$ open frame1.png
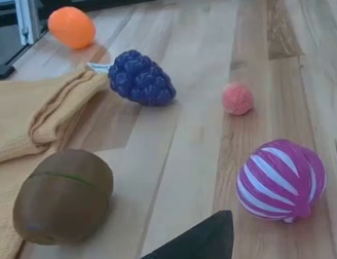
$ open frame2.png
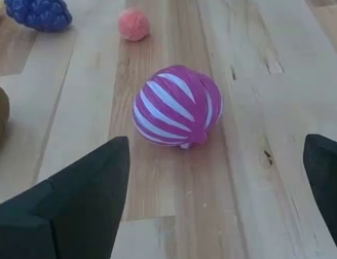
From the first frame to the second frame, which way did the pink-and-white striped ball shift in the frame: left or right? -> left
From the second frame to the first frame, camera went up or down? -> up
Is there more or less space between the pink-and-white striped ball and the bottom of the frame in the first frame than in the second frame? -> less
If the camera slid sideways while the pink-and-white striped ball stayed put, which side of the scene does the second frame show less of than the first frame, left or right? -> left
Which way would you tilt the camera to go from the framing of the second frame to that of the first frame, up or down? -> up
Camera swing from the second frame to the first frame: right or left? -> left
